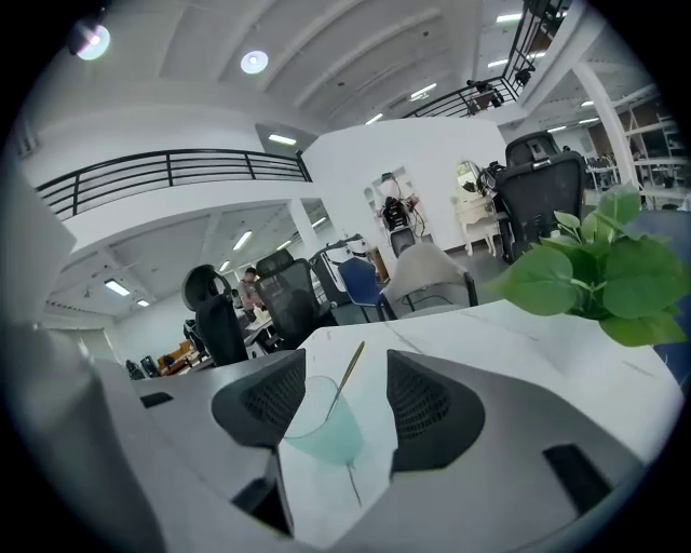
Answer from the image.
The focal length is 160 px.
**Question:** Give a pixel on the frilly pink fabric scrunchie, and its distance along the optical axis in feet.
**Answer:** I can't find the frilly pink fabric scrunchie in this picture.

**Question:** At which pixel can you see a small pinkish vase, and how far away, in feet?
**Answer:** This image doesn't seem to have a small pinkish vase in it.

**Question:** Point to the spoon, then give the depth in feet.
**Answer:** 348,373, 0.9 feet

